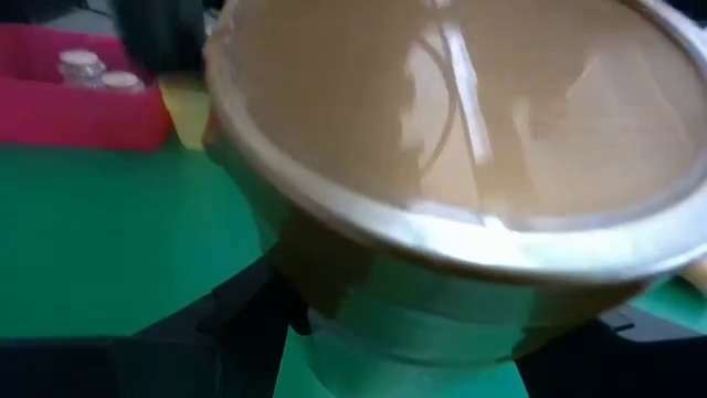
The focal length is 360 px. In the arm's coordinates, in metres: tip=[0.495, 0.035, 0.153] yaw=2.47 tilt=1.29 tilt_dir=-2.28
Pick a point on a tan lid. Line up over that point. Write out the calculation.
Tan lid: pixel (506, 111)
Where the gripper would land: (393, 261)
Gap right in the picture ~ 0.015 m
Gap up in the picture ~ -0.002 m
Picture right, in the arm's axes = (cos(yaw), sin(yaw)) = (cos(2.47), sin(2.47)) = (-0.783, 0.622)
Picture up, in the arm's axes = (-sin(yaw), cos(yaw)) = (-0.622, -0.783)
Move = gap right * picture right + gap up * picture up = 0.015 * (-0.783, 0.622) + (-0.002) * (-0.622, -0.783) = (-0.011, 0.011) m
Target = tip + move = (0.495, 0.035) + (-0.011, 0.011) = (0.484, 0.046) m
Length of the move = sqrt((-0.011)**2 + 0.011**2) = 0.016 m
Lined up before moving (within 0.02 m)? 0.016 < 0.02, so yes
